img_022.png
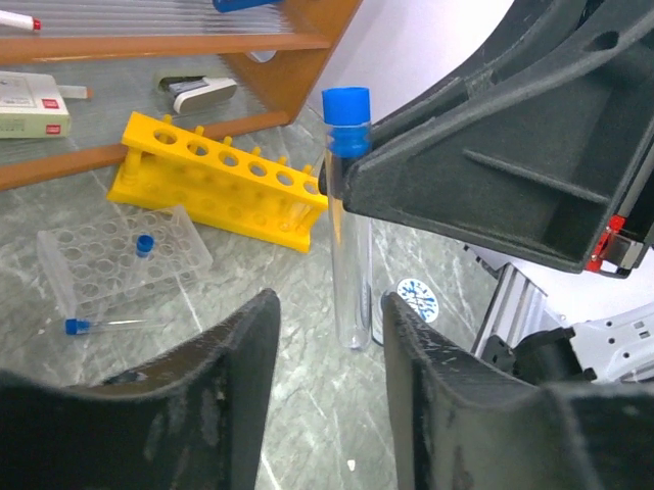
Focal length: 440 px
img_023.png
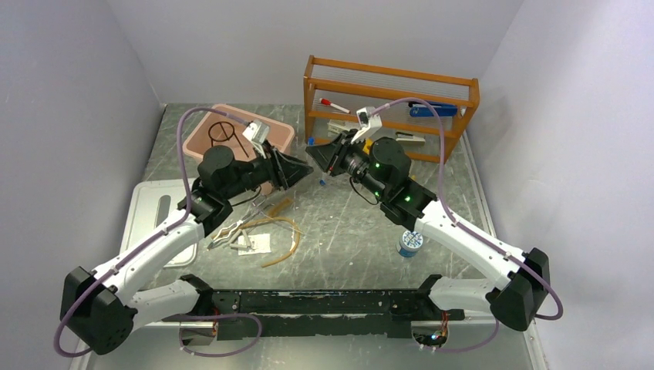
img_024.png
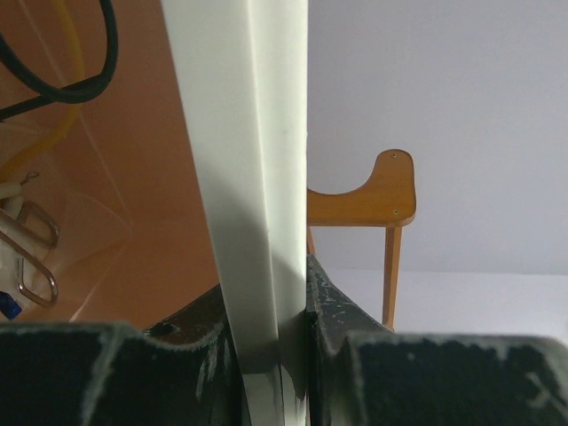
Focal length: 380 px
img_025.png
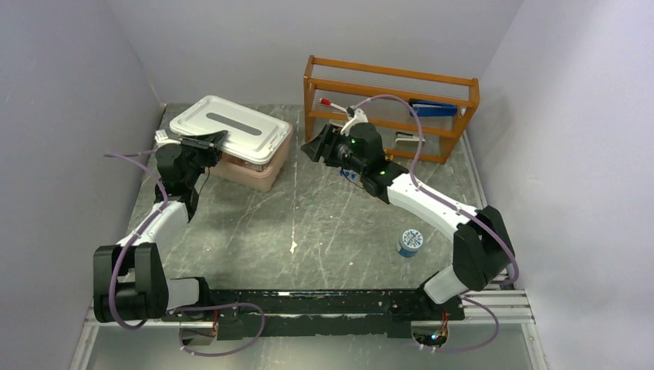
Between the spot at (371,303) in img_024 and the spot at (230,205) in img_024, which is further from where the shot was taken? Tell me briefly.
The spot at (371,303) in img_024 is further.
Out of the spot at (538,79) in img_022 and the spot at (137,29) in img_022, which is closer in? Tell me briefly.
The spot at (538,79) in img_022 is closest.
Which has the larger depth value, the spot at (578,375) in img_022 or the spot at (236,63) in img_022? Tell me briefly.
The spot at (236,63) in img_022 lies farther out.
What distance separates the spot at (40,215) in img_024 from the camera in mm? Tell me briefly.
It's about 304 mm away.
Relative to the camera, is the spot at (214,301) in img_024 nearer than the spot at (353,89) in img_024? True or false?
True.
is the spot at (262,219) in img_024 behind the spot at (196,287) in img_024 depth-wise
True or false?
False.
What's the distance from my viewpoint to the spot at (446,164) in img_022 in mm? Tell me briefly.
Around 117 mm.
